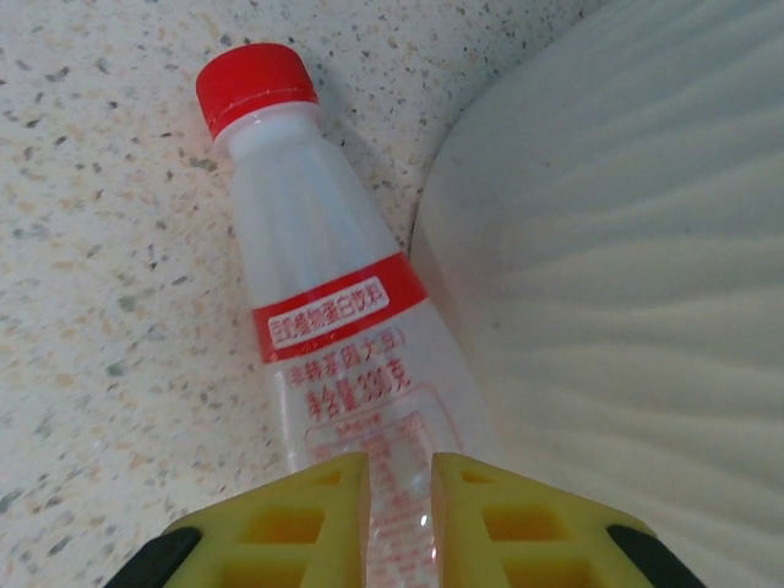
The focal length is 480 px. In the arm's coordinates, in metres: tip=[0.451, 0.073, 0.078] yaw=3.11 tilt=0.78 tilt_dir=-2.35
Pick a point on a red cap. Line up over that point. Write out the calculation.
Red cap: at (249, 79)
Where the gripper would land: (285, 427)
Gap right in the image ≈ -0.020 m
Gap up in the image ≈ 0.092 m
Image right, in the arm's axes = (cos(yaw), sin(yaw)) = (cos(3.11), sin(3.11)) = (-1.000, 0.032)
Image up, in the arm's axes = (-sin(yaw), cos(yaw)) = (-0.032, -1.000)
Move = gap right × image right + gap up × image up = -0.020 × (-1.000, 0.032) + 0.092 × (-0.032, -1.000) = (0.017, -0.093) m
Target = tip + move = (0.451, 0.073) + (0.017, -0.093) = (0.468, -0.020) m
Distance to move = √(0.017² + (-0.093)²) = 0.095 m
Lined up to begin with (within 0.02 m)? 0.095 ≥ 0.02, so no
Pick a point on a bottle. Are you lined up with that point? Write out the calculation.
Bottle: at (365, 373)
Where the gripper would land: (285, 427)
Gap right in the image ≈ 0.001 m
Gap up in the image ≈ 0.019 m
Image right, in the arm's axes = (cos(yaw), sin(yaw)) = (cos(3.11), sin(3.11)) = (-1.000, 0.032)
Image up, in the arm's axes = (-sin(yaw), cos(yaw)) = (-0.032, -1.000)
Move = gap right × image right + gap up × image up = 0.001 × (-1.000, 0.032) + 0.019 × (-0.032, -1.000) = (-0.002, -0.019) m
Target = tip + move = (0.451, 0.073) + (-0.002, -0.019) = (0.449, 0.054) m
Distance to move = √((-0.002)² + (-0.019)²) = 0.019 m
Lined up (within 0.02 m)? 0.019 < 0.02, so yes
